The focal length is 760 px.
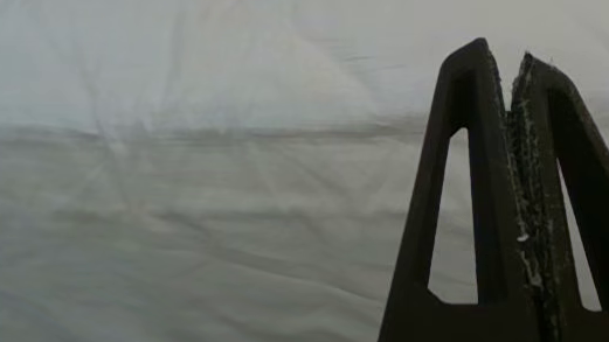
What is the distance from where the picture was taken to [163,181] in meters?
0.42

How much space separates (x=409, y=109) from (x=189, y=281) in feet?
0.56

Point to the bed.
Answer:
(451,251)

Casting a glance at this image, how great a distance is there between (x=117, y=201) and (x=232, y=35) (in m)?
0.11

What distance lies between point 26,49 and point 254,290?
0.589 feet

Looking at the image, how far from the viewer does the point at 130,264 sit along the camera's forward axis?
456 mm

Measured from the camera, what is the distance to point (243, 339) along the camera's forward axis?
0.48 meters

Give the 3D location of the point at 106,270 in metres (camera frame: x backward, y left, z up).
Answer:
(-0.462, 0.108, -0.055)

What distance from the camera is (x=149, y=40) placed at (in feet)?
1.40

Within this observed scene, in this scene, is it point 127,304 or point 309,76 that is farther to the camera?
point 127,304

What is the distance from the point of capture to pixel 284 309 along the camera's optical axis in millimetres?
462

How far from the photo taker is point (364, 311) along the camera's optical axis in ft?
1.48

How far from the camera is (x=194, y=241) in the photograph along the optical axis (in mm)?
437

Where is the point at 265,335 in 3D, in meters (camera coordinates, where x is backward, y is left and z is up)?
(-0.480, 0.021, -0.099)

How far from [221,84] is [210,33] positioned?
0.04 m

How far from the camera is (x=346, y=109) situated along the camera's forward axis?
0.39 metres
